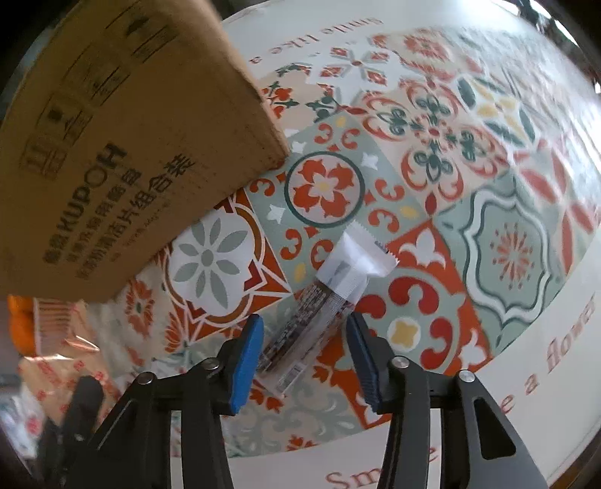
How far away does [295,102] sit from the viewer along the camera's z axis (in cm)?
15.5

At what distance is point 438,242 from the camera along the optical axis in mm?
119

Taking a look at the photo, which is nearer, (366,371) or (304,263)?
(366,371)

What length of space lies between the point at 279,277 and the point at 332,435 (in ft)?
0.361

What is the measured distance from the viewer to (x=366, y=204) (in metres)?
0.132

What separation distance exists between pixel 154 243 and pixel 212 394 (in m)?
0.128

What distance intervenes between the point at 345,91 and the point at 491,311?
18.9 centimetres

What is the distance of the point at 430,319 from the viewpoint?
115 millimetres

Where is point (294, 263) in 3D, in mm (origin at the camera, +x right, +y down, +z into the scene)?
(-6, 3, 137)

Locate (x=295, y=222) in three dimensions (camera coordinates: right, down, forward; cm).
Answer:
(-0.5, -2.2, 14.1)

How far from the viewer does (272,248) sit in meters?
0.142

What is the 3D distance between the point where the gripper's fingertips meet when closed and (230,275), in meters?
0.059

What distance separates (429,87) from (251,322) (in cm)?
21.5

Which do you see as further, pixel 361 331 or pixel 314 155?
pixel 314 155

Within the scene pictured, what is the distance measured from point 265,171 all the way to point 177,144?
2.85 inches

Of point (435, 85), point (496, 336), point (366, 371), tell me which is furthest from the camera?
point (435, 85)

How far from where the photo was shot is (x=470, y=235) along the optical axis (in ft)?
0.375

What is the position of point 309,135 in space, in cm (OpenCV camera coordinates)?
(0.4, -8.7, 14.7)

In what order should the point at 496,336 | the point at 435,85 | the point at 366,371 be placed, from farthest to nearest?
the point at 435,85 > the point at 496,336 > the point at 366,371

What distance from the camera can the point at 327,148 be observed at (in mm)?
142

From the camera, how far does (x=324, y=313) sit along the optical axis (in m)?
0.116

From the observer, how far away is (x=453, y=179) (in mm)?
120

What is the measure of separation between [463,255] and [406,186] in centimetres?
5.5

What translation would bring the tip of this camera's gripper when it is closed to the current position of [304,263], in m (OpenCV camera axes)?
(-0.001, -0.034, 0.007)

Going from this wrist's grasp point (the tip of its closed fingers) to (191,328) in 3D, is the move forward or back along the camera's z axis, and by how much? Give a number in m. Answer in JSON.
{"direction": "forward", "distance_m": 0.020}

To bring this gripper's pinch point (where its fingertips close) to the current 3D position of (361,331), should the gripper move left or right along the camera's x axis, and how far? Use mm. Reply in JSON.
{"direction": "right", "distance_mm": 24}

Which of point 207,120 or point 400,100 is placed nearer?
point 207,120
